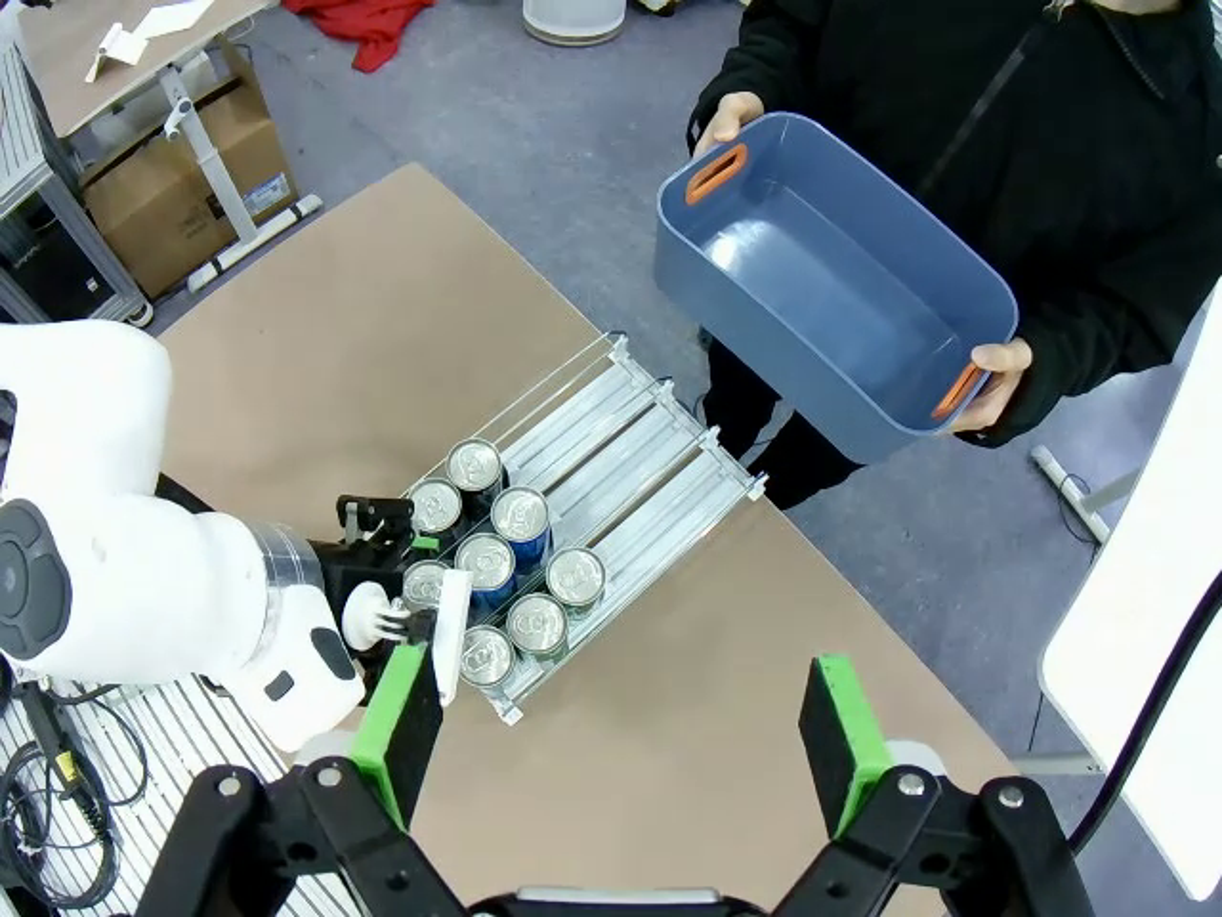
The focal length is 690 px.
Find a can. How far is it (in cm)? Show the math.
Location: (537, 621)
Opposite edges: (536, 595), (536, 658)
Size in pixels = 658 − 595 = 63 px
Actual size ≈ 5.3 cm
Depth = focal length × actual size / size in pixels = 690 × 5.3 / 63 = 58.0 cm
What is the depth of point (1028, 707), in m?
1.606
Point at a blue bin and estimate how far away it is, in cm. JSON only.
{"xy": [795, 249], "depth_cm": 60.8}
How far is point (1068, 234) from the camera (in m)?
0.493
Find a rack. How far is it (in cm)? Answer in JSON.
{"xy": [634, 478], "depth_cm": 75.9}
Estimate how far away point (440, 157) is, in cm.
199.4
